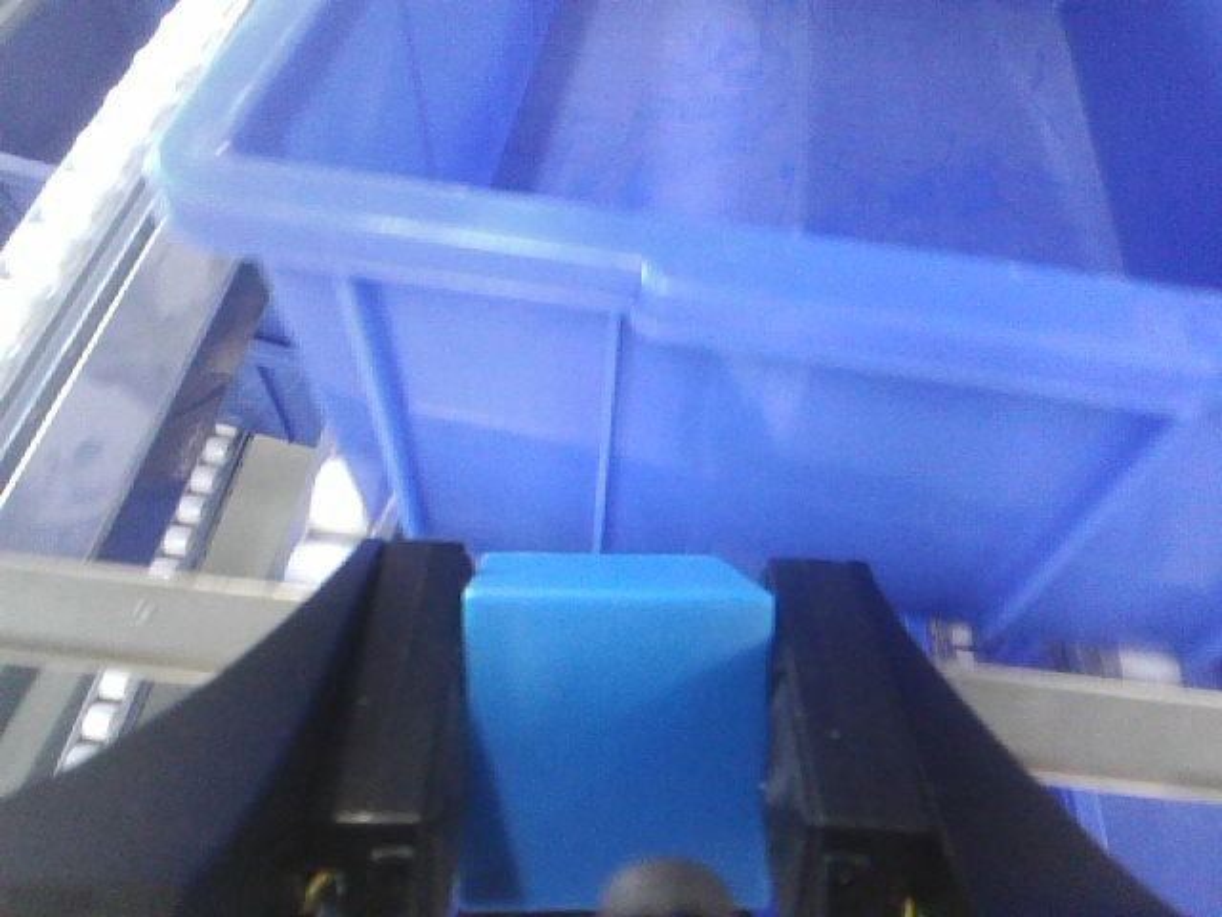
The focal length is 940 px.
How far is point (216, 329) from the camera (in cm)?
39.1
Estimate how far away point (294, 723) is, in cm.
8.0
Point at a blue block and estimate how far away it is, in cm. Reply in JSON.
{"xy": [615, 690], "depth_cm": 10.5}
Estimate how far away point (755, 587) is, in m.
0.109
